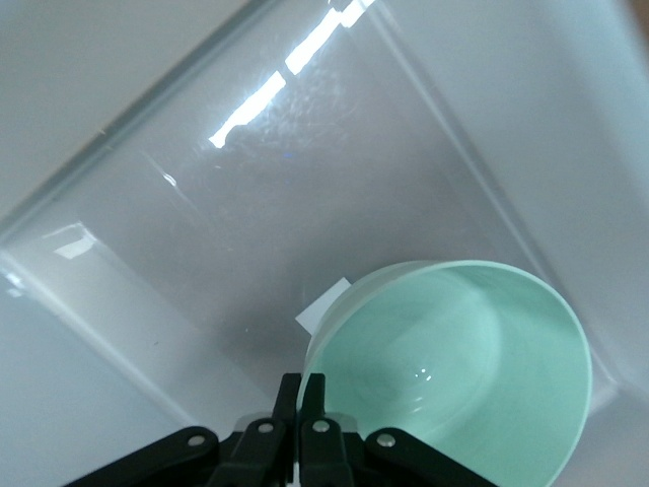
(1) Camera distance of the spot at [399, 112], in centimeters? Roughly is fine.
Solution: 19
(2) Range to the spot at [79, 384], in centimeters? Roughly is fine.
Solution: 21
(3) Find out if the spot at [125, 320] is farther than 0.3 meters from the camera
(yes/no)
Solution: no
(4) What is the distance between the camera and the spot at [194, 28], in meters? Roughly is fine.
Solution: 0.17
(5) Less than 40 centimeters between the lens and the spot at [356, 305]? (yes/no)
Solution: yes
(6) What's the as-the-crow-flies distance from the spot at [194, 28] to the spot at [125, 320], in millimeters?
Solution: 146
